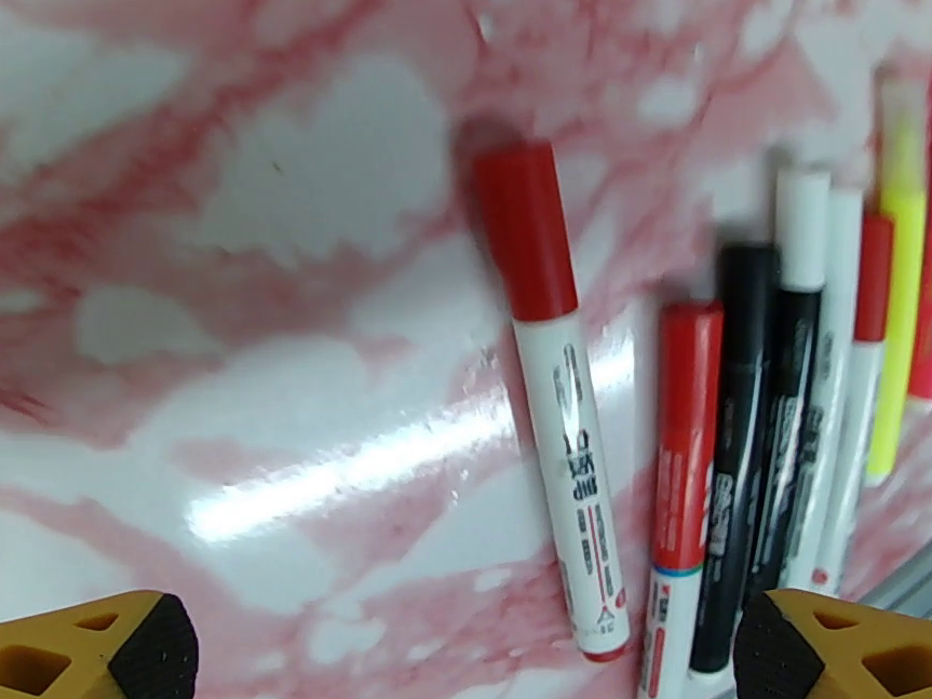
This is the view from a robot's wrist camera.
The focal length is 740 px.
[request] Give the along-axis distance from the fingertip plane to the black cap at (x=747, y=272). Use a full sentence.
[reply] The gripper's remaining advance to be level with the black cap at (x=747, y=272) is 95 mm.
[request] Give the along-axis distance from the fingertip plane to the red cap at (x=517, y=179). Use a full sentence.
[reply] The gripper's remaining advance to be level with the red cap at (x=517, y=179) is 83 mm.
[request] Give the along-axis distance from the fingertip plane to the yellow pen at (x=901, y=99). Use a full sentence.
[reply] The gripper's remaining advance to be level with the yellow pen at (x=901, y=99) is 131 mm.
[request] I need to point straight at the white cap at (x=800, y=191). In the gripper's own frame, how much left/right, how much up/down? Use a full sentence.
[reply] The alignment correction needed for the white cap at (x=800, y=191) in the gripper's own frame is 100 mm right and 22 mm up.
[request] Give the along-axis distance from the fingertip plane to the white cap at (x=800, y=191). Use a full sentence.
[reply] The gripper's remaining advance to be level with the white cap at (x=800, y=191) is 104 mm.
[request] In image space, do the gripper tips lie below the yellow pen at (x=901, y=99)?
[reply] Yes.
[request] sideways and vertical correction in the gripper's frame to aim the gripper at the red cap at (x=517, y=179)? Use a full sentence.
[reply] To line the gripper up with the red cap at (x=517, y=179) in its own frame, it should move 21 mm right and 31 mm up.
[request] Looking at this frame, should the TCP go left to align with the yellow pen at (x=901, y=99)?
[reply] No.
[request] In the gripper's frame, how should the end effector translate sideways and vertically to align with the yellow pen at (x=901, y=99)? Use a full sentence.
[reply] To center the yellow pen at (x=901, y=99) on the tool axis, the gripper moves 151 mm right and 44 mm up.
